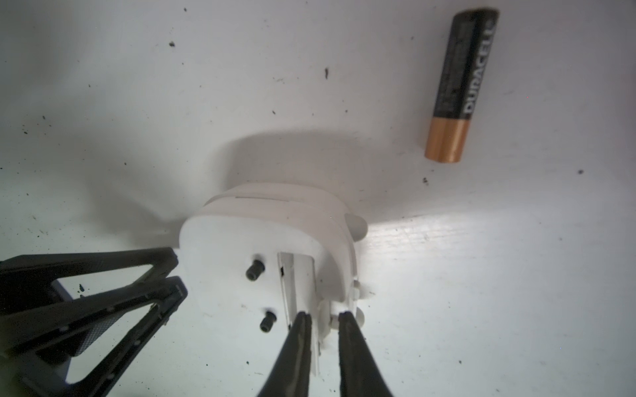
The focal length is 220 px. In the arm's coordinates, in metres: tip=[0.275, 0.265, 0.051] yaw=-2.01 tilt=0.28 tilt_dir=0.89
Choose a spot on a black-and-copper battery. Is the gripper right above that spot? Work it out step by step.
Black-and-copper battery: pixel (473, 25)
Where the gripper would land: (326, 306)
Gap right in the picture ≈ 0.042 m
Gap up in the picture ≈ 0.105 m
Picture right, in the arm's axes = (cos(yaw), sin(yaw)) = (cos(-2.01), sin(-2.01)) = (-0.425, -0.905)
Picture up, in the arm's axes = (-sin(yaw), cos(yaw)) = (0.905, -0.425)
Move = gap right × picture right + gap up × picture up = 0.042 × (-0.425, -0.905) + 0.105 × (0.905, -0.425) = (0.077, -0.083) m
Target = tip + move = (0.275, 0.265) + (0.077, -0.083) = (0.352, 0.182) m
Distance to move = √(0.077² + (-0.083)²) = 0.113 m
Lined up (within 0.02 m)? 0.113 ≥ 0.02, so no
